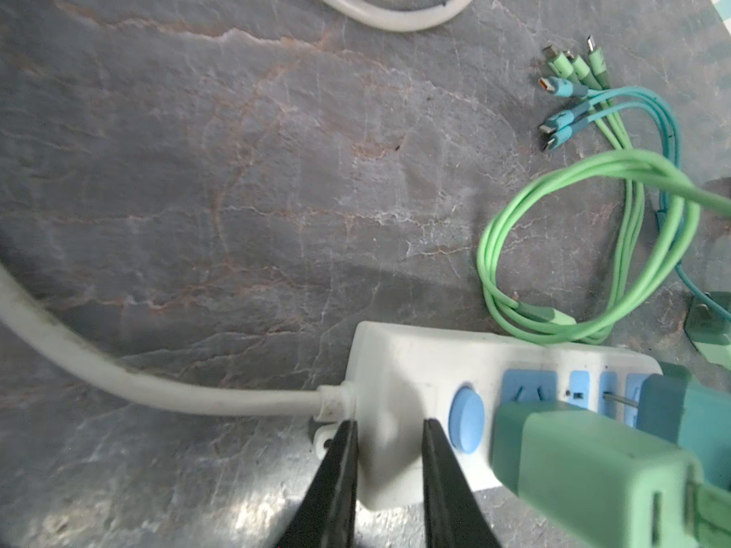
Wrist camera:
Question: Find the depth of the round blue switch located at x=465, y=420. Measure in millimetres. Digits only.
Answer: 104

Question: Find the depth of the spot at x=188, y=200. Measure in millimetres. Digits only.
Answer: 100

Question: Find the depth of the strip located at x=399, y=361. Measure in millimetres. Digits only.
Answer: 98

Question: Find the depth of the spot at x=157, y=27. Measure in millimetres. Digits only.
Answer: 96

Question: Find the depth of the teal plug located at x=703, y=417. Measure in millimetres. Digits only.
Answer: 112

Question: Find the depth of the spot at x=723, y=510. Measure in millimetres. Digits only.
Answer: 74

